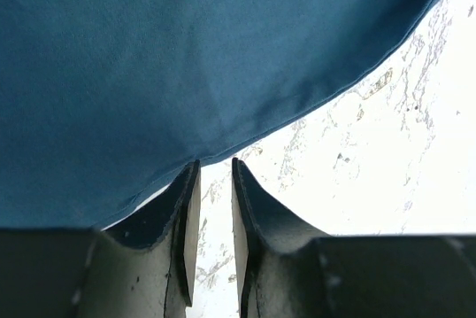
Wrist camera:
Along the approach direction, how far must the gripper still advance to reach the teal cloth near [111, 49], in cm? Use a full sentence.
The approach-axis offset between the TCP and the teal cloth near [111, 49] is 2.4 cm.
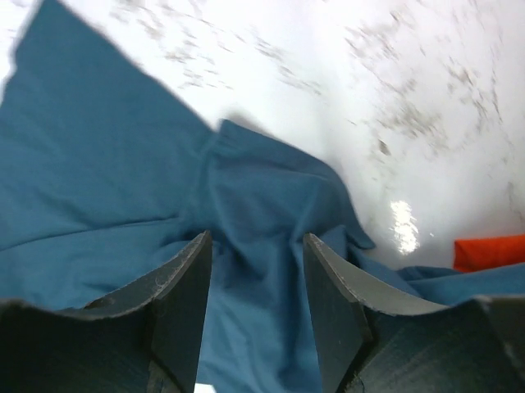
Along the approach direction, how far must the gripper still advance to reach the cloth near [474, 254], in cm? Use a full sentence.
The approach-axis offset between the TCP and the cloth near [474, 254] is 3.7 cm.
